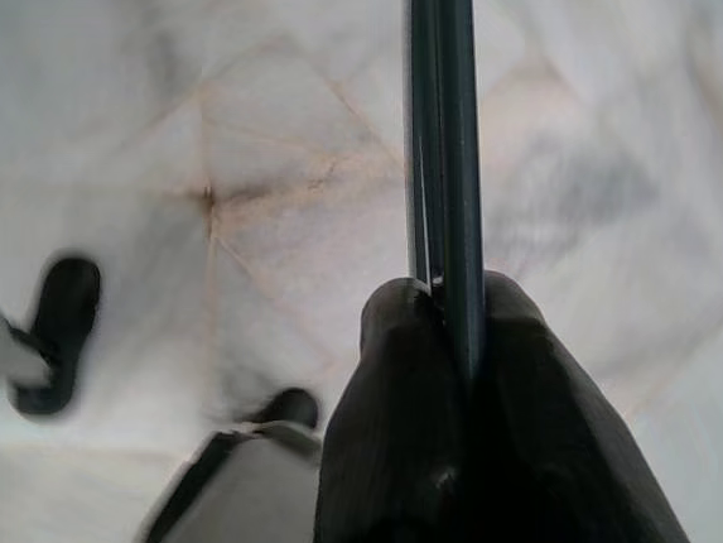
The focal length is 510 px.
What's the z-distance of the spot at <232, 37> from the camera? 65 centimetres
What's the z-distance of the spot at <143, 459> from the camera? 58 centimetres
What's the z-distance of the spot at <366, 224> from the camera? 63 centimetres
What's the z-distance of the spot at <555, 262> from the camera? 65 centimetres
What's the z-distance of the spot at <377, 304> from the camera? 8 centimetres
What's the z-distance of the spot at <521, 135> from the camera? 66 centimetres
